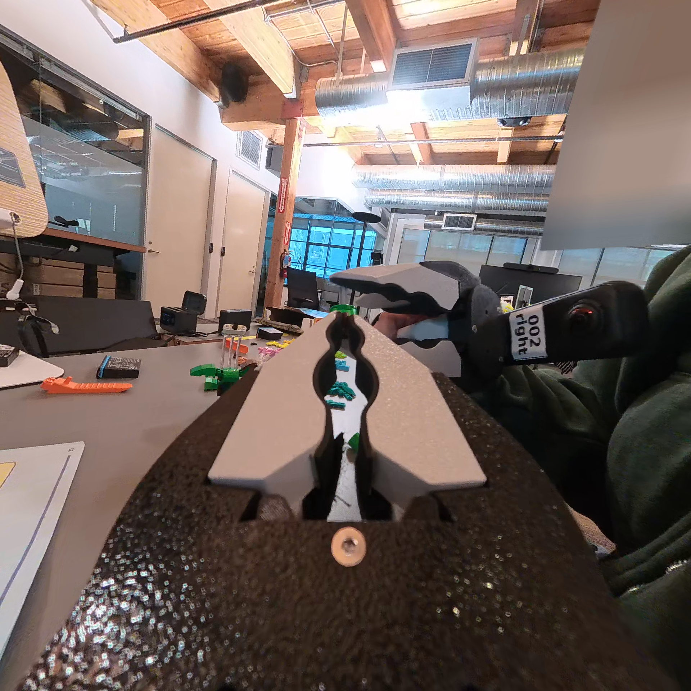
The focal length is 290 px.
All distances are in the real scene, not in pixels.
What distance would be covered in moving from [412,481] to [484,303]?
0.631 feet

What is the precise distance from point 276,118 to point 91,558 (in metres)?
4.865

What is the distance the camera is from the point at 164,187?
376.9cm

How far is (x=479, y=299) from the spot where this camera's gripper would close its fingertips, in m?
0.121

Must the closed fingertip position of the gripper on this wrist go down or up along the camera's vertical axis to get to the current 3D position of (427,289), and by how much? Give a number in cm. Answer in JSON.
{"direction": "up", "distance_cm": 2.1}

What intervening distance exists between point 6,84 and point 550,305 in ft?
2.145

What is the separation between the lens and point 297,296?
3012 millimetres

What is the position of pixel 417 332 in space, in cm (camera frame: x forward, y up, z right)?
(22.7, 1.0, 5.6)

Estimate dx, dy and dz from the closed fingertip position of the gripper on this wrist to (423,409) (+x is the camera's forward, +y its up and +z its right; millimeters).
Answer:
(-70, -33, 22)

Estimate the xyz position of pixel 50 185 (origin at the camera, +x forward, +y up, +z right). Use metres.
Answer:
(2.864, 1.584, -2.910)

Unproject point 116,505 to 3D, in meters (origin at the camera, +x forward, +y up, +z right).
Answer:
(0.178, -0.098, -0.140)

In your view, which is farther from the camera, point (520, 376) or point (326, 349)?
point (520, 376)

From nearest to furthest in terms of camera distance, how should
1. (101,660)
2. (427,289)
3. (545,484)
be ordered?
(101,660)
(545,484)
(427,289)

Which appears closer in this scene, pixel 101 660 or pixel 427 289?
pixel 101 660

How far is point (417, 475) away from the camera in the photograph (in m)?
0.065

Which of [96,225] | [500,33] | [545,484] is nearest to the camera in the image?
[545,484]

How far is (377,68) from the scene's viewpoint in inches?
114.22

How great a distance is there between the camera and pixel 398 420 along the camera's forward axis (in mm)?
78

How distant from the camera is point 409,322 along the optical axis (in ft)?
0.777

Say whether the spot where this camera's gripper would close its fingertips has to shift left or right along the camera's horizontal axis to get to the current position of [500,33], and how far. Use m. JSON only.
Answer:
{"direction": "right", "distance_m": 1.446}

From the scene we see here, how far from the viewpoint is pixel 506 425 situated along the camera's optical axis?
0.299 m

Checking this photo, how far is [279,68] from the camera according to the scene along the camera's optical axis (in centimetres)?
325.3

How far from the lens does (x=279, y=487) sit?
6.4cm

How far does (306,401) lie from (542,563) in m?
0.061

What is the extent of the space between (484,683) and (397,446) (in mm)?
39

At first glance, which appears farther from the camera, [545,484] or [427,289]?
[427,289]

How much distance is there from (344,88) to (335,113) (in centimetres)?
22.3
